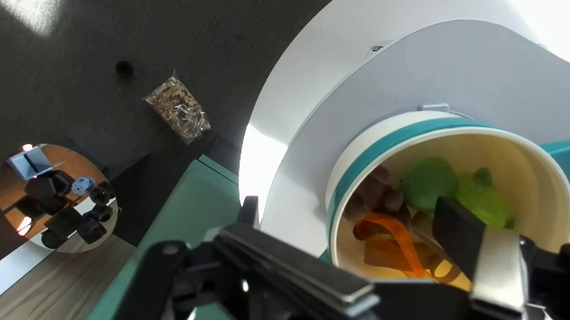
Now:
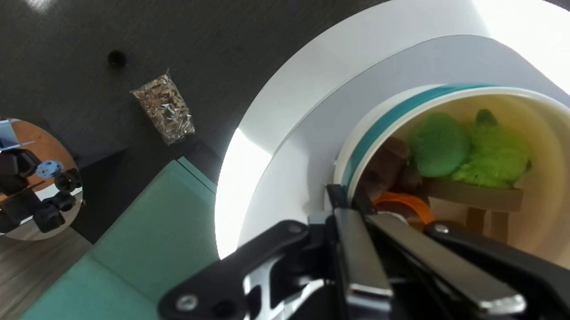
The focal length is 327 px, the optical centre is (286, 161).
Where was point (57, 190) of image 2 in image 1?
[93, 204]
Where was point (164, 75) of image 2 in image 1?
[172, 77]
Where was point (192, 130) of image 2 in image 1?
[208, 127]
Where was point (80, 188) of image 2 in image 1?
[114, 198]
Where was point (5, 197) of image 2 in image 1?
[49, 217]
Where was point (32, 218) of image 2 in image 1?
[76, 232]
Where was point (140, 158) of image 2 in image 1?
[163, 161]
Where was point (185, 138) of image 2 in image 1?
[202, 134]
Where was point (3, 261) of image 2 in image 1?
[59, 274]
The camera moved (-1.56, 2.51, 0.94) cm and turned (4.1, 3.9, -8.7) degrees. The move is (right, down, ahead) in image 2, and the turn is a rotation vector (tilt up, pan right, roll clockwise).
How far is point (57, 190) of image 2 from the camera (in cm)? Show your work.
Match in image 1: (93, 204)
Lens distortion: small
With the camera's turn undone = (93, 204) rotated by (-4.1, -3.9, 8.7) degrees = (53, 197)
Shift in y = 197 - 190 = 7 px, too small to triangulate
Depth ≈ 116.5 cm
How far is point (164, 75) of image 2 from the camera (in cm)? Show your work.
Match in image 1: (172, 77)
Lens distortion: small
With the camera's turn undone = (172, 77) rotated by (-4.1, -3.9, 8.7) degrees = (161, 82)
Shift in y = 82 - 75 = 7 px, too small to triangulate
Depth ≈ 138.0 cm
